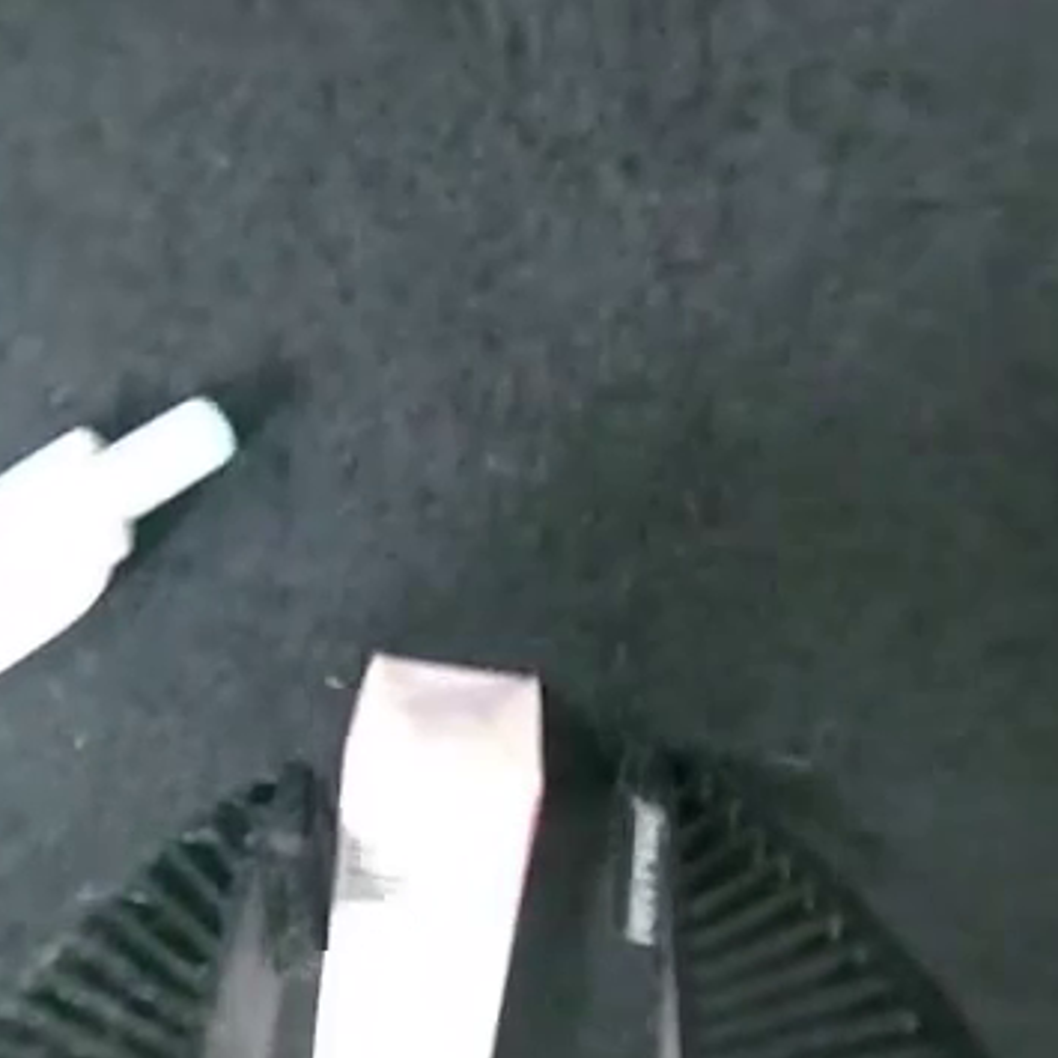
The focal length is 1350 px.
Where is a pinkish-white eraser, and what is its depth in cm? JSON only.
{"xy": [412, 999], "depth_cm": 12.9}
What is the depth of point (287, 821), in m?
0.120
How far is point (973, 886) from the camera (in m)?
0.133
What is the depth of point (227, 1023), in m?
0.105
